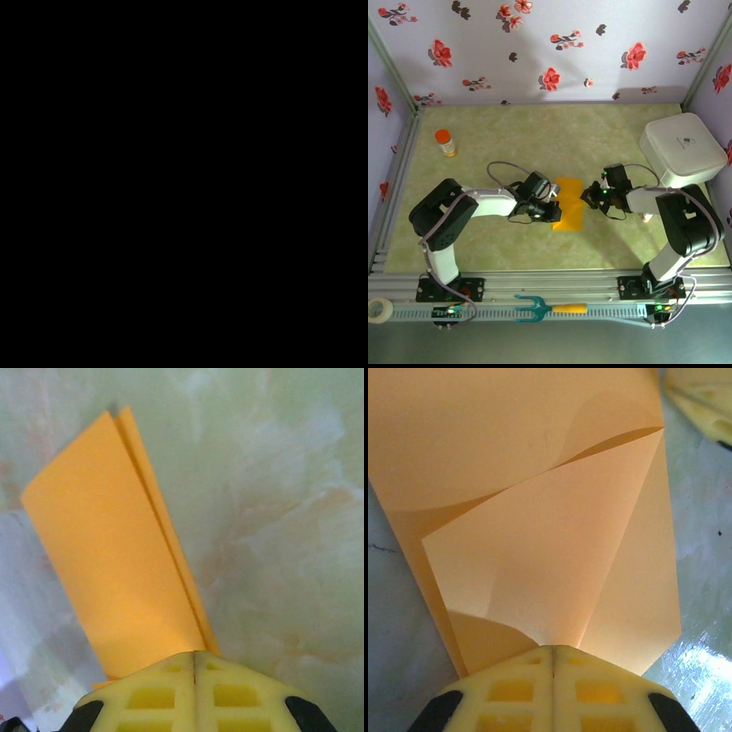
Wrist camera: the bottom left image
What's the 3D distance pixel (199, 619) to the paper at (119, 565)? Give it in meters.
0.043 m
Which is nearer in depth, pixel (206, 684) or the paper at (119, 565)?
pixel (206, 684)
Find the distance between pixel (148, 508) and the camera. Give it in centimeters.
9.5 cm
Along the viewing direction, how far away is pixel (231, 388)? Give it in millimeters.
61 mm
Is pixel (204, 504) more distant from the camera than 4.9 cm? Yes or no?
yes
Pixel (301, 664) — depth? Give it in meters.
0.072 m
